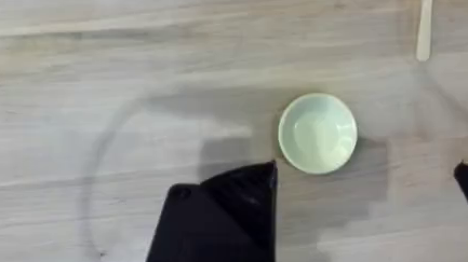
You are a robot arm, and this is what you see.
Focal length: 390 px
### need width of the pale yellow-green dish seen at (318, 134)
approximately 8.1 centimetres

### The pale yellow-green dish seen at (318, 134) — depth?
approximately 39.8 centimetres

